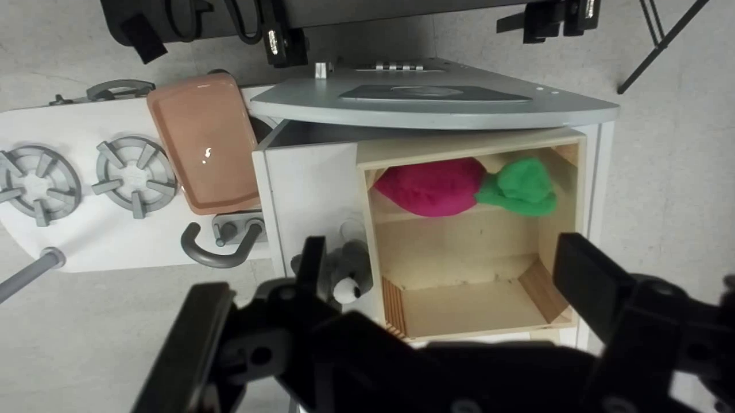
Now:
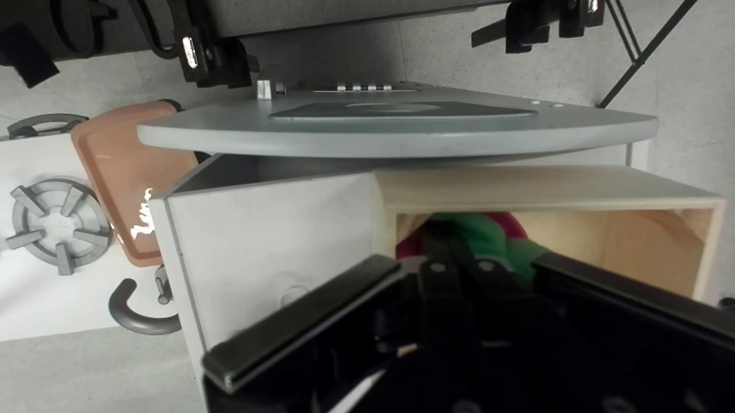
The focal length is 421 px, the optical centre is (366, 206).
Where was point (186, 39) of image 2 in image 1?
[271, 32]
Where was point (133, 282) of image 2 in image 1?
[198, 225]
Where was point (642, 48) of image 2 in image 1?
[665, 32]
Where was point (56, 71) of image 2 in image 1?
[165, 51]
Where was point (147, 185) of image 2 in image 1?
[208, 145]
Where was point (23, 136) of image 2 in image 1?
[104, 98]
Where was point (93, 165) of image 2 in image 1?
[164, 126]
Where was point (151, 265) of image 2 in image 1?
[208, 214]
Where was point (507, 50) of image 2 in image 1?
[525, 40]
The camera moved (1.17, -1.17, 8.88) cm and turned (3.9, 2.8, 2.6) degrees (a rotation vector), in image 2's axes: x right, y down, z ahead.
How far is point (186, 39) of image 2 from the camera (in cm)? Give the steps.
Match in image 1: (271, 32)
Lens distortion: small
Corrected for the turn = (271, 32) rotated by (-3.9, -2.8, -2.6) degrees = (245, 68)
Shift in x = 245 - 186 = 59 px
Pixels from centre = 245 - 366 = -121 px
Depth = (focal length × move right - pixels from centre × move ahead) / shift = (421 × 1.17 - (-121) × 8.88) / 59 = (492.57 - (-1074.48)) / 59 = 1567.05 / 59 = 26.6 cm
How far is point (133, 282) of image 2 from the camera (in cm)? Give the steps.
Match in image 1: (198, 225)
Lens distortion: small
Corrected for the turn = (198, 225) rotated by (-3.9, -2.8, -2.6) degrees = (174, 263)
Shift in x = 174 - 133 = 41 px
Pixels from centre = 174 - 366 = -192 px
Depth = (focal length × move right - pixels from centre × move ahead) / shift = (421 × 1.17 - (-192) × 8.88) / 41 = (492.57 - (-1704.96)) / 41 = 2197.53 / 41 = 53.6 cm
